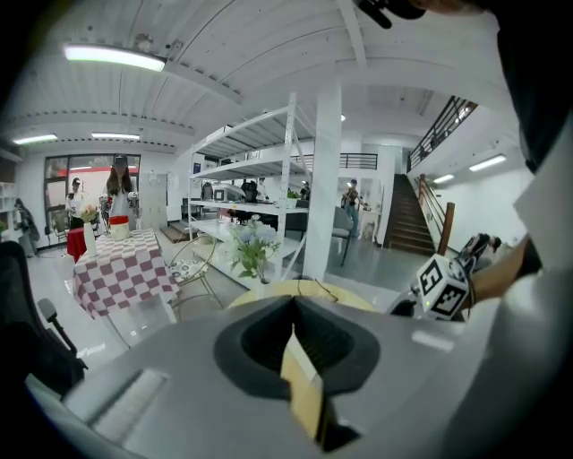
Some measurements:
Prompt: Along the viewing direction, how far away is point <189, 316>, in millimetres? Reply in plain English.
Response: From the viewpoint of this photo, point <189, 316> is 1003mm away.

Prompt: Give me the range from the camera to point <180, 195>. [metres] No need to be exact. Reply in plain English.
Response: The distance between the lens and point <180, 195> is 3.94m.

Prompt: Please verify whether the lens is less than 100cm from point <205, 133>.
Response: nope

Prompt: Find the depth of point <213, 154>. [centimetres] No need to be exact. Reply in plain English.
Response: Along the camera's viewing axis, point <213, 154> is 201cm out.

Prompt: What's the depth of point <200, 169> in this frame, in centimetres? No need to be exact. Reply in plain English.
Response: Point <200, 169> has a depth from the camera of 448cm.

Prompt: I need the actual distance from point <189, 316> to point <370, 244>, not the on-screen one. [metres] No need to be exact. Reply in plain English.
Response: Measured point to point, point <189, 316> and point <370, 244> are 3.51m apart.

